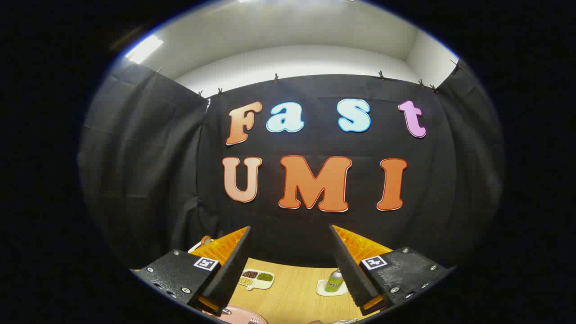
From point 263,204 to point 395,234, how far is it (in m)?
0.767

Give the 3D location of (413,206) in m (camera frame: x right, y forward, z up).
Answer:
(0.641, 0.551, -0.232)

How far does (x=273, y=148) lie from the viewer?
815 mm

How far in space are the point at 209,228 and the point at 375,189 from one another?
111.6 cm

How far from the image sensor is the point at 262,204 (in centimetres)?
79.7

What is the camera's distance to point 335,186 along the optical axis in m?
0.689

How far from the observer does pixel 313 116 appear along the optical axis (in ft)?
2.524

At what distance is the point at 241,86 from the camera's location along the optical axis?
971mm

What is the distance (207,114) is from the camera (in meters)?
1.002

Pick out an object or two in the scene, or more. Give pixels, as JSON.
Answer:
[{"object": "light wooden tabletop", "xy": [292, 292]}, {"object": "white coaster", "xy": [321, 290]}, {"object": "round pink plate", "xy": [240, 314]}, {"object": "cutlery holder", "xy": [344, 321]}]

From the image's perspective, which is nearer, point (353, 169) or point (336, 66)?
point (353, 169)

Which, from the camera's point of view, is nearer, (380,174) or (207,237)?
(207,237)

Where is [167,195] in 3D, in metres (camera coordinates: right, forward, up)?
(-0.808, 0.686, -0.209)

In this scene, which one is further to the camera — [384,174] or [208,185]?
[208,185]

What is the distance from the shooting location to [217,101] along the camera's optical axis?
3.294 ft

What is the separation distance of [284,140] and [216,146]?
1.713 feet

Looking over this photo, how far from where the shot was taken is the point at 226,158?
90.6cm

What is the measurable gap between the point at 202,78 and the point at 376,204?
1.954 meters
